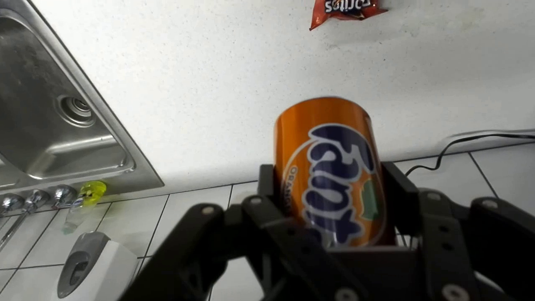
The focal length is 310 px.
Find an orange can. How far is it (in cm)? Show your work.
Position in the image: (327, 164)
Endpoints: (278, 187), (380, 166)
Size in pixels = √((380 − 278)² + (187 − 166)²) = 104 px
True size ≈ 4.9 cm
Depth = focal length × true size ÷ size in pixels = 310 × 4.9 ÷ 104 = 14.6 cm
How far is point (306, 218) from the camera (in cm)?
12.8
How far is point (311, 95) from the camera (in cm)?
65.9
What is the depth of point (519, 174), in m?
0.66
